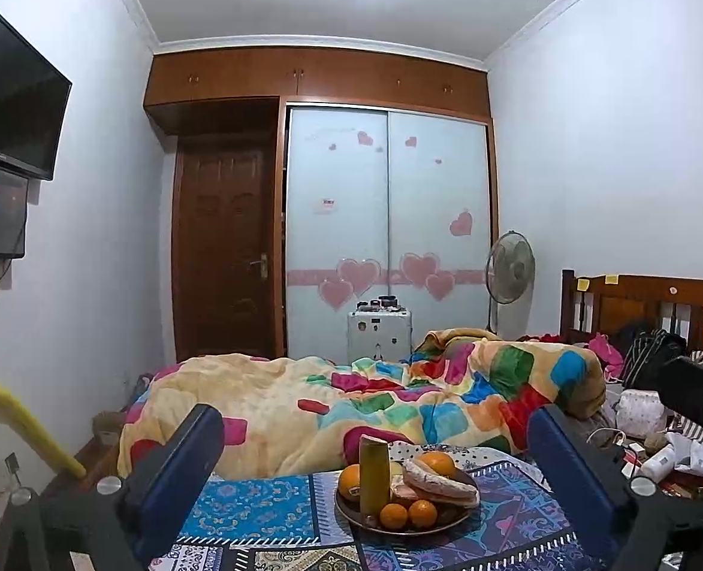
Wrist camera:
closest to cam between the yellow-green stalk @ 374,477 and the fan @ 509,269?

Going with the yellow-green stalk.

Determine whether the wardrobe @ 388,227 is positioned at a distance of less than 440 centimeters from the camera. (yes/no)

Yes.

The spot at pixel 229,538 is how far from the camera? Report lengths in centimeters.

Maybe 36.0 centimeters.

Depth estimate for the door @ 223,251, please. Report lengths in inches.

Somewhere near 112.4 inches.

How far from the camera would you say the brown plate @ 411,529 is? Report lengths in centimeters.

About 36.4 centimeters from the camera.

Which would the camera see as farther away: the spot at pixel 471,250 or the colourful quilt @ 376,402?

The spot at pixel 471,250, by depth.

